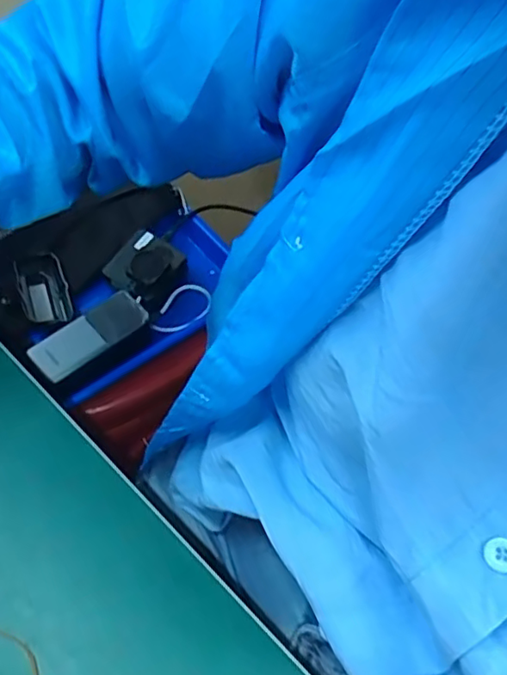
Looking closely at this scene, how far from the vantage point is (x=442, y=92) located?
0.178m

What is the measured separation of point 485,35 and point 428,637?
9.76 inches

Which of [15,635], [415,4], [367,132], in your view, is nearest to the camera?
[415,4]

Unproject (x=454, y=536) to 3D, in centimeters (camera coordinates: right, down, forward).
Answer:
(7.8, 7.8, 23.7)

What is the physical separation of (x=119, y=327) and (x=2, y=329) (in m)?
0.134

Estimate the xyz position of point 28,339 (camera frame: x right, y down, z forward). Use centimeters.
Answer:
(-24.5, 0.2, 62.6)

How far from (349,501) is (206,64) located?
0.216m

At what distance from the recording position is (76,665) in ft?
0.842

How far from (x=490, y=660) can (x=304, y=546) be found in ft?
0.308

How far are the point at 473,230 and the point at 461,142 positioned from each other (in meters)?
0.027

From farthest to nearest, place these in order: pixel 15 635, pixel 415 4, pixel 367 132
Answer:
pixel 15 635, pixel 367 132, pixel 415 4

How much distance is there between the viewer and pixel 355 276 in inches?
8.99

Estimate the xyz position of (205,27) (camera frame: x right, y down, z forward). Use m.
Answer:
(-0.021, -0.133, 0.254)

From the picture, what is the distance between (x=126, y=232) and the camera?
2.434 feet

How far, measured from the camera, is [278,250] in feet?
0.812

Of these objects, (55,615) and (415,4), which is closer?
(415,4)

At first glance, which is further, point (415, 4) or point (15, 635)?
point (15, 635)

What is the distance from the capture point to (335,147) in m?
0.208

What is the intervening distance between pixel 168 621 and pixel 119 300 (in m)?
0.420

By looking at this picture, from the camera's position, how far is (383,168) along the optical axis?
20.0 centimetres

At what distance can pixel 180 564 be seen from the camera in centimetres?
28.6

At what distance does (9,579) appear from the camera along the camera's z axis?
0.902ft

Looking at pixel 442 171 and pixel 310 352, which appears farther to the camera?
pixel 310 352
